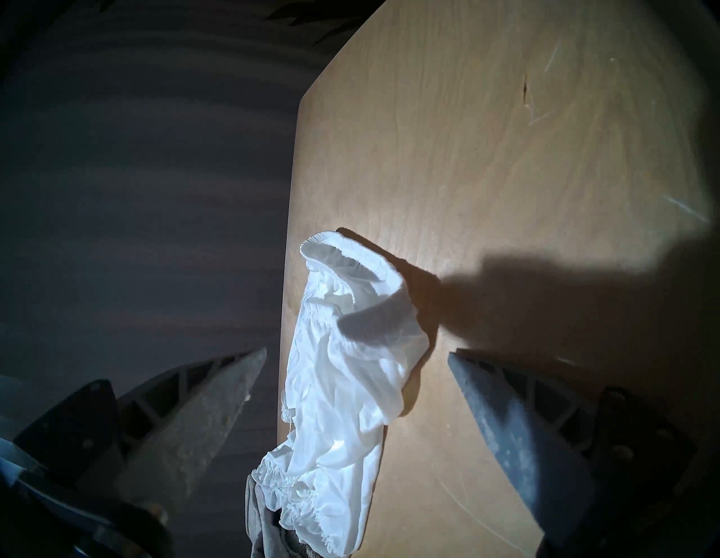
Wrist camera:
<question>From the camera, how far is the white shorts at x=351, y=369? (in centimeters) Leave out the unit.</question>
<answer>13.7</answer>
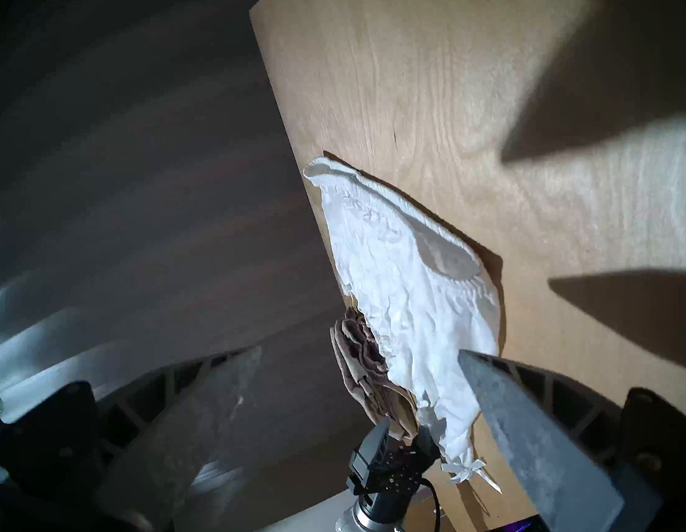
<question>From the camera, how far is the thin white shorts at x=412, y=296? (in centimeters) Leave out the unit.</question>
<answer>25.5</answer>
